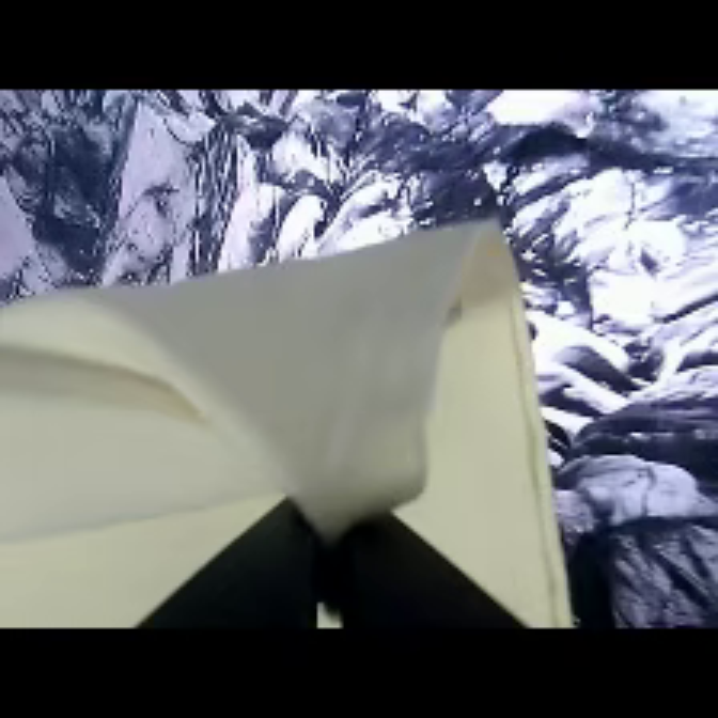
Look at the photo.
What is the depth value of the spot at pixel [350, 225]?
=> 29.3 cm
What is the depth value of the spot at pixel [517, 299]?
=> 27.3 cm
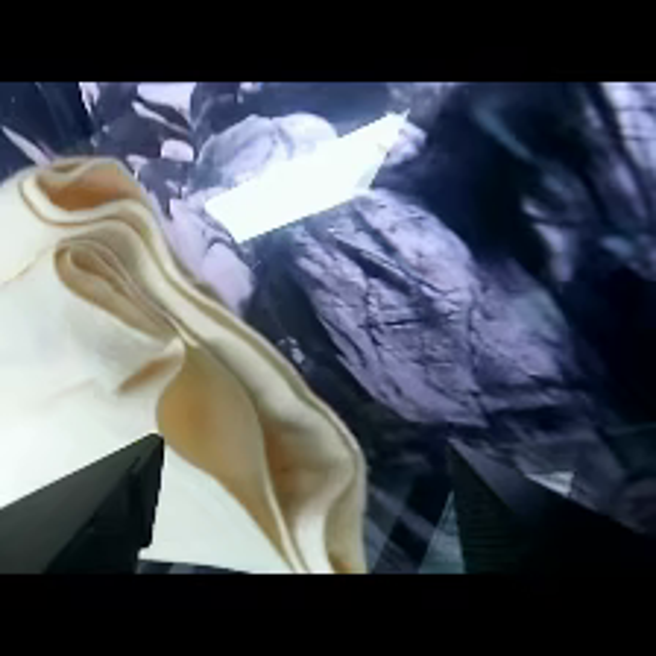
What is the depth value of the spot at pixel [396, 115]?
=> 15.9 cm
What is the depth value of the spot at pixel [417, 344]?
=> 19.5 cm
